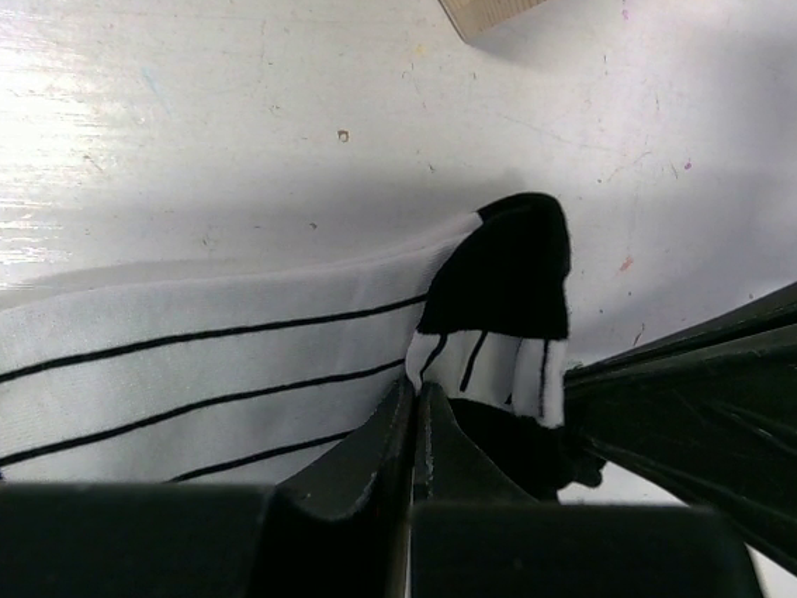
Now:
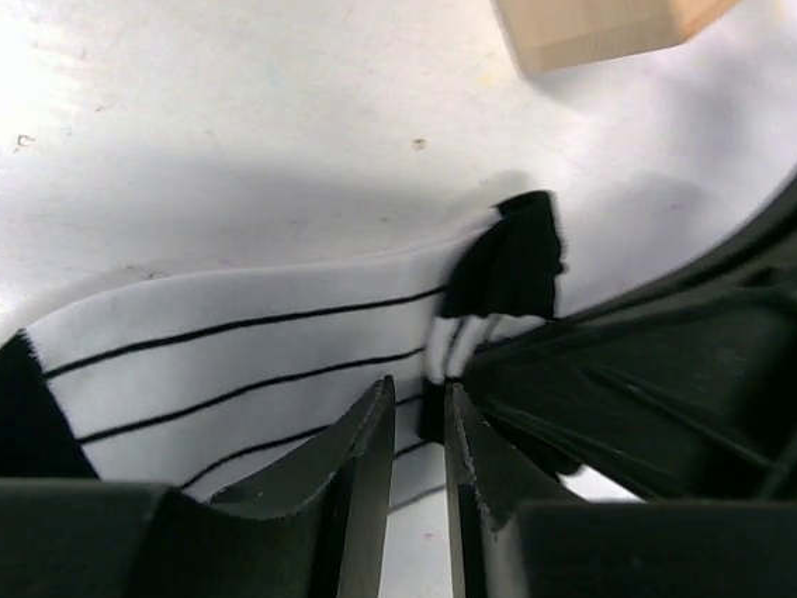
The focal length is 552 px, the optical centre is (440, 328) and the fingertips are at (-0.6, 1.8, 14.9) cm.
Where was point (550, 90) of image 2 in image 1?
[500, 52]
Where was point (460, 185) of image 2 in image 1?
[405, 176]
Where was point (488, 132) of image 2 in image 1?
[431, 111]
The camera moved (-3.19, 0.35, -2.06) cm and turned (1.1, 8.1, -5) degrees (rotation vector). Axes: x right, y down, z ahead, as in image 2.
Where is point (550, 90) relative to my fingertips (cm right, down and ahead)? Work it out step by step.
In image 1: (500, 52)
Lens distortion: small
With the camera's turn undone = (500, 52) rotated by (-1.1, -8.1, 5) degrees = (445, 70)
Shift in x = 445 - 550 = -105 px
Pixels from centre = 445 - 440 = 5 px
Depth = (focal length × move right - pixels from centre × move ahead) / shift = (552 × (-3.19) - 5 × (-2.06)) / (-105) = (-1760.88 - (-10.3)) / (-105) = -1750.58 / (-105) = 16.7 cm
Right of the camera = (x - centre x) × depth / focal length = (550 - 440) × 16.7 / 552 = 3.3 cm
Down from the camera = (y - centre y) × depth / focal length = (90 - 328) × 16.7 / 552 = -7.2 cm
From the fingertips = (right, down, depth) - fingertips = (3.3, -7.2, 16.7) - (-0.6, 1.8, 14.9) = (3.9, -9.0, 1.8) cm
Would closing now pinch that exact spot? no
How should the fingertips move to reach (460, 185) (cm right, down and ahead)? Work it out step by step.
In image 1: (405, 176)
Lens distortion: small
With the camera's turn undone = (405, 176) rotated by (-1.1, -8.1, 5) degrees = (339, 179)
Shift in x = 339 - 460 = -121 px
Pixels from centre = 339 - 440 = -101 px
Depth = (focal length × move right - pixels from centre × move ahead) / shift = (552 × (-3.19) - (-101) × (-2.06)) / (-121) = (-1760.88 - 208.06) / (-121) = -1968.94 / (-121) = 16.3 cm
Right of the camera = (x - centre x) × depth / focal length = (460 - 440) × 16.3 / 552 = 0.6 cm
Down from the camera = (y - centre y) × depth / focal length = (185 - 328) × 16.3 / 552 = -4.2 cm
From the fingertips = (right, down, depth) - fingertips = (0.6, -4.2, 16.3) - (-0.6, 1.8, 14.9) = (1.2, -6.0, 1.4) cm
Would closing now pinch that exact spot? no
